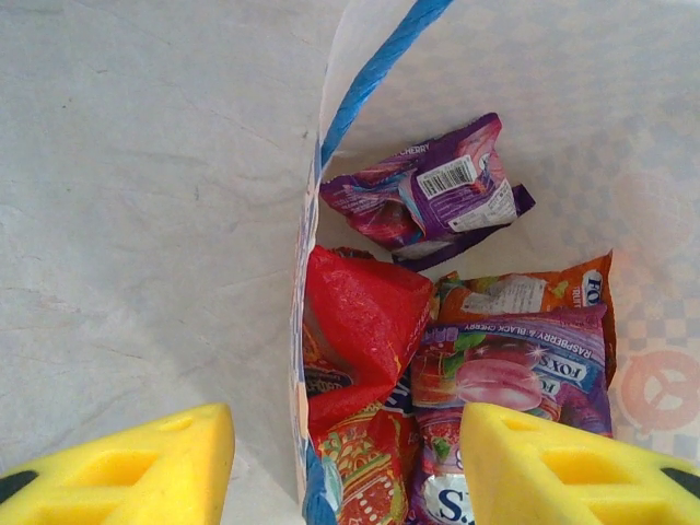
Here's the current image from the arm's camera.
Input: Along the viewing direction, how far away is the paper bag at pixel (614, 131)? A rough figure will do.
Output: about 25 centimetres
Input: Distance to the spot at pixel (102, 292) exceeds distance to the spot at pixel (501, 101) by how much? A rough figure will do.
Output: about 10 centimetres
Input: the camera and the spot at pixel (569, 179) more than 10 centimetres apart?
Output: yes
Input: Please compute the straight-line distance between the spot at pixel (592, 44) and the paper bag at pixel (614, 131). A rough figure will do.
Output: about 9 centimetres
